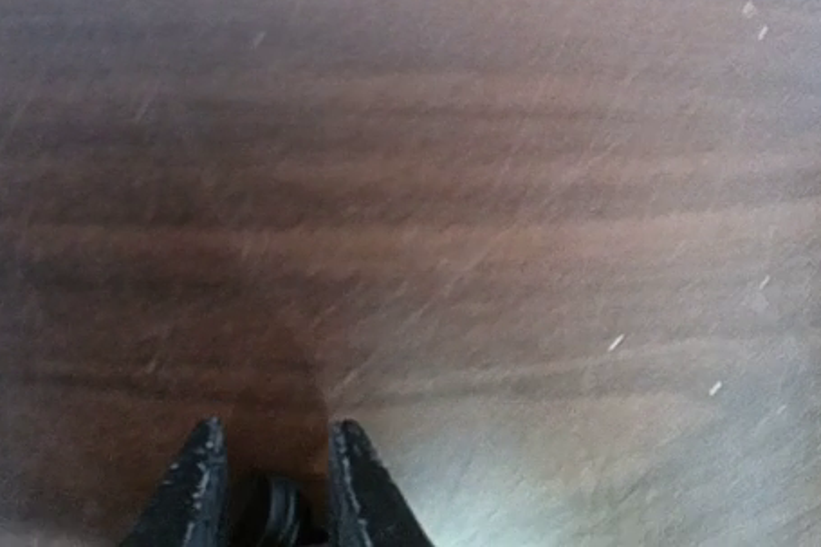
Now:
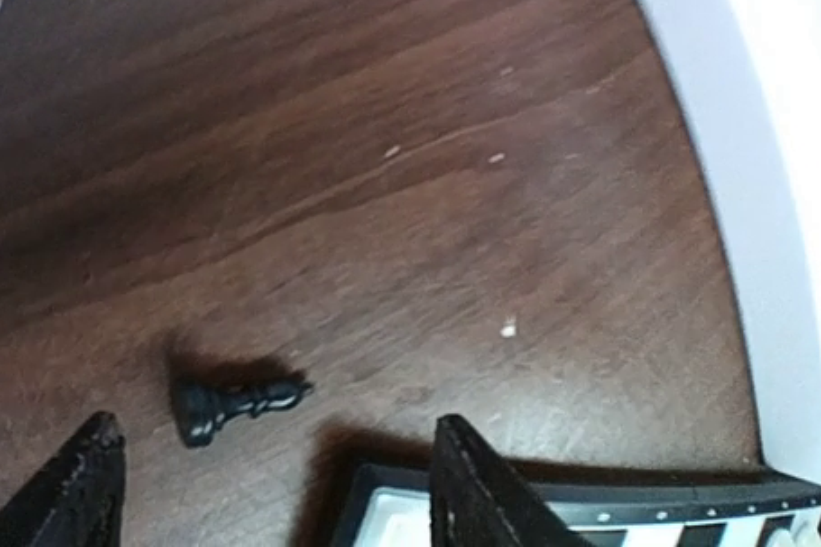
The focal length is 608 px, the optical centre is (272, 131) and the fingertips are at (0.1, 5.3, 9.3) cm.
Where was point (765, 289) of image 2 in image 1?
out of view
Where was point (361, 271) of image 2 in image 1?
[511, 485]
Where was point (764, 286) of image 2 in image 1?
out of view
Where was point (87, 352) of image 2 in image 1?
[102, 455]
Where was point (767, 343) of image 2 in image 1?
out of view
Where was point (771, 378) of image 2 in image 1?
out of view
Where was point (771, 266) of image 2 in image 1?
out of view
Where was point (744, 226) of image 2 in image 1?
out of view
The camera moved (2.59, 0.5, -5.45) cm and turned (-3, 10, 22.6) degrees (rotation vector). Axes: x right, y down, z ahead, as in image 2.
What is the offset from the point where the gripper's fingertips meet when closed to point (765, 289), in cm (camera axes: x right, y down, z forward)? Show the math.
In image 1: out of view, so can't triangulate
Estimated depth ≈ 17.6 cm
Right of the camera ≈ 19.1 cm
Down from the camera ≈ 6.1 cm
Offset = (right, down, depth) − fingertips = (19.1, 6.1, 17.6) − (0.1, 5.3, 9.3) = (19.0, 0.8, 8.3) cm
Would closing now pinch that exact spot? no
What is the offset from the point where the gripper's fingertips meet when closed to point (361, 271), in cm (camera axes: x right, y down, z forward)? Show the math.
In image 1: (511, 485)
Lens distortion: too large to triangulate
Estimated depth ≈ 16.6 cm
Right of the camera = (x − centre x) × depth / focal length = (361 − 272) × 16.6 / 608 = 2.4 cm
Down from the camera = (y − centre y) × depth / focal length = (271 − 131) × 16.6 / 608 = 3.8 cm
Offset = (right, down, depth) − fingertips = (2.4, 3.8, 16.6) − (0.1, 5.3, 9.3) = (2.3, -1.5, 7.3) cm
Would closing now pinch that exact spot? no
